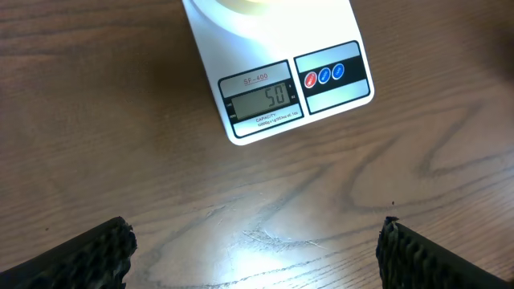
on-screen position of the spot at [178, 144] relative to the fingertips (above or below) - above
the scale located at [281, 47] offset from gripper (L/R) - 21 mm right
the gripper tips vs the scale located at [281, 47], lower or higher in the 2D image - lower
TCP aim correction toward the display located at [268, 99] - 10 mm right; 5 mm up
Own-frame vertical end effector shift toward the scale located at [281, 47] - up
